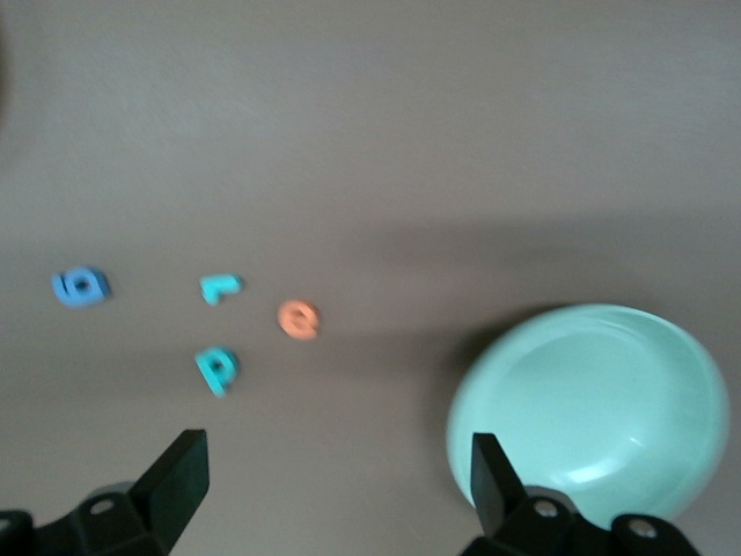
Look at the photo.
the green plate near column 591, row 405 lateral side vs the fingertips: right
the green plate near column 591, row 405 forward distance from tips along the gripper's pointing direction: 6.6 in
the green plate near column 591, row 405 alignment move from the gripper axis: right 7.0 in and down 2.2 in
